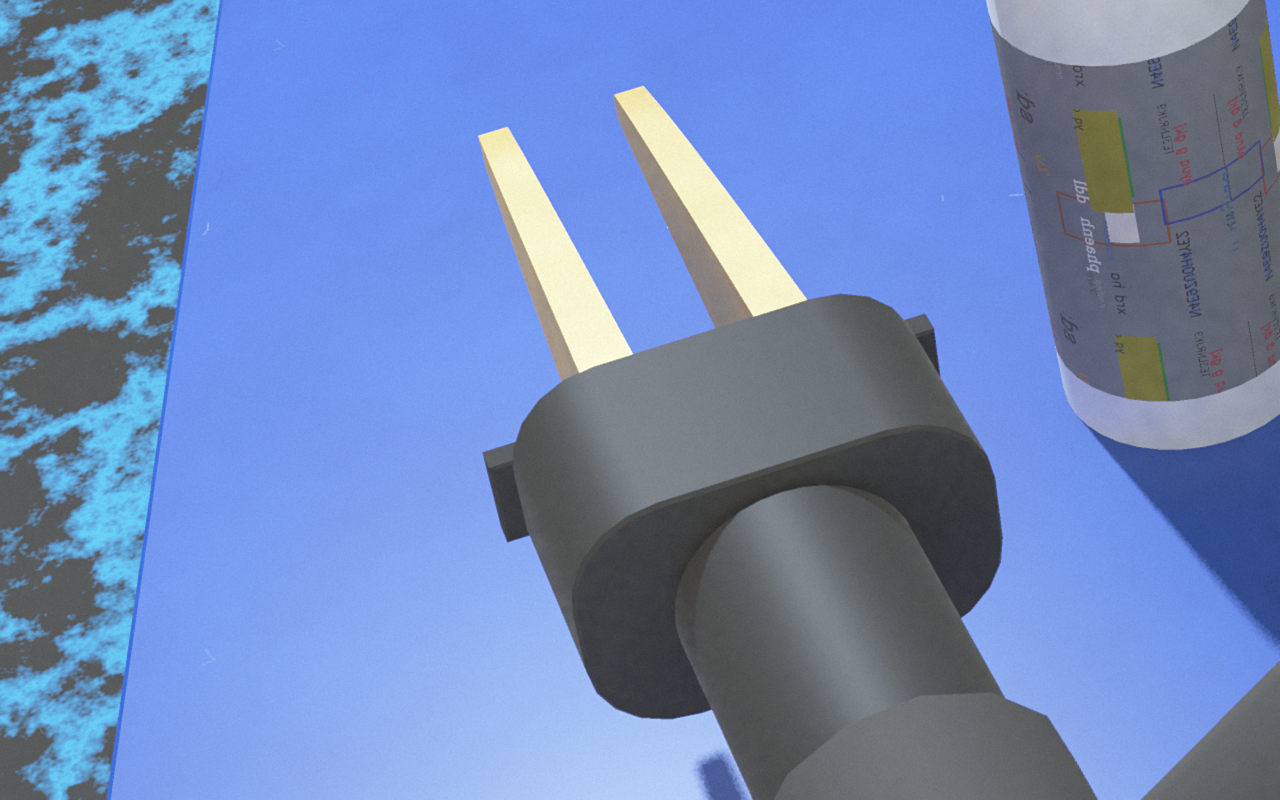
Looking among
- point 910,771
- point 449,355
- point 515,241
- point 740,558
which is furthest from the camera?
point 449,355

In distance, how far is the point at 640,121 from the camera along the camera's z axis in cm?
72.0

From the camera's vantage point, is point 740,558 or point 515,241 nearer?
point 740,558

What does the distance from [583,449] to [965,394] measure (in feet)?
0.745

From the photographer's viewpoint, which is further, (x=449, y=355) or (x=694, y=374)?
(x=449, y=355)

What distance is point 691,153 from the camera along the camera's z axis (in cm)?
70.3

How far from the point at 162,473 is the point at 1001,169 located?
230mm

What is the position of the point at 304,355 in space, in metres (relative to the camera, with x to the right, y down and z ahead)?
(-0.088, -0.012, 0.895)

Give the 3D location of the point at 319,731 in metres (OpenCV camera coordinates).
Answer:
(-0.074, 0.076, 0.785)

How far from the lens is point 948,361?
83.3 cm

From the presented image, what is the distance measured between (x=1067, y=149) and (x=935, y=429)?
0.510 ft

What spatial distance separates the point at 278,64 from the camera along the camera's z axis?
1.004m

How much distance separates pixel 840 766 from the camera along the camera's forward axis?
1.778 ft

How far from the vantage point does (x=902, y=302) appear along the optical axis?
0.854m

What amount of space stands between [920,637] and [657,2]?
17.48 inches

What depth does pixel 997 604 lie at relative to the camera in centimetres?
76.6

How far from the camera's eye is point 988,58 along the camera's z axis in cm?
92.4

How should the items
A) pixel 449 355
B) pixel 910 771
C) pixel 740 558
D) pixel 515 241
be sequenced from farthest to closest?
1. pixel 449 355
2. pixel 515 241
3. pixel 740 558
4. pixel 910 771

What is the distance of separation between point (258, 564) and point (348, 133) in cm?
17.7

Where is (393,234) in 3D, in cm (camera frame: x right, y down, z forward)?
(-6.7, -4.5, 92.6)

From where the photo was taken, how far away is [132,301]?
7.078 ft

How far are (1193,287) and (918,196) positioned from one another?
0.456 ft

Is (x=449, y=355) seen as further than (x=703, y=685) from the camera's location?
Yes
